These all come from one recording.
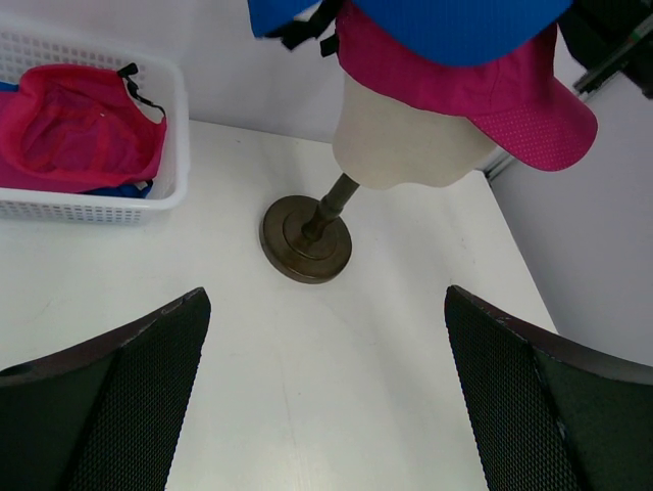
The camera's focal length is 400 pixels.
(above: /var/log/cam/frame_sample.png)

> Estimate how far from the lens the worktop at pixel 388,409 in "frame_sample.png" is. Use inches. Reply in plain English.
It's about 22.8 inches away.
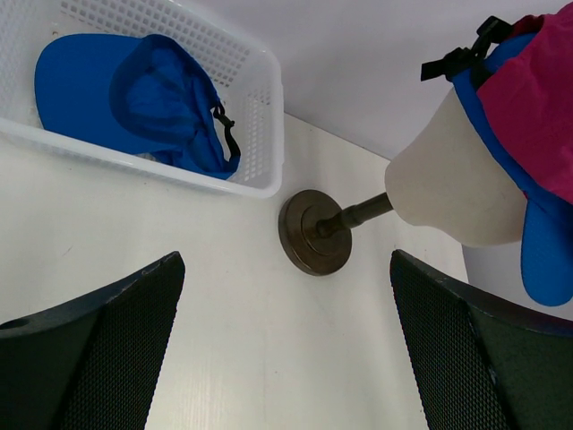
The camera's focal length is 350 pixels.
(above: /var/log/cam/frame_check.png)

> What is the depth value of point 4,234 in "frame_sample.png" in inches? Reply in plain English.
Roughly 18.4 inches.
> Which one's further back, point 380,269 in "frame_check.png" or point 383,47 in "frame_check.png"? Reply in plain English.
Point 380,269 in "frame_check.png" sits farther back.
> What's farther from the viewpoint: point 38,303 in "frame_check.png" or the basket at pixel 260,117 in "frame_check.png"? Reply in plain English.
My answer is the basket at pixel 260,117 in "frame_check.png".
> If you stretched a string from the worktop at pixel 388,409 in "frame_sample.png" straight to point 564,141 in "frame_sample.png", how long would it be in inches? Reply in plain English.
16.5 inches
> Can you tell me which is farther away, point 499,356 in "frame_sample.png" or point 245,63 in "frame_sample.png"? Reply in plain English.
Point 245,63 in "frame_sample.png" is more distant.
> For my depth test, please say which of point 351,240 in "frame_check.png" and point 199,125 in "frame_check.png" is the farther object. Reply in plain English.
The more distant is point 351,240 in "frame_check.png".
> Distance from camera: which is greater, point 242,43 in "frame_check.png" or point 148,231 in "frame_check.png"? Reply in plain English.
Farther: point 242,43 in "frame_check.png"
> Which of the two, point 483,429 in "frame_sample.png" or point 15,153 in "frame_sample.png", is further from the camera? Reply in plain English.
Point 15,153 in "frame_sample.png", by depth.
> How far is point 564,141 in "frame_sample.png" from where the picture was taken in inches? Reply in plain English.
It's roughly 14.0 inches from the lens.
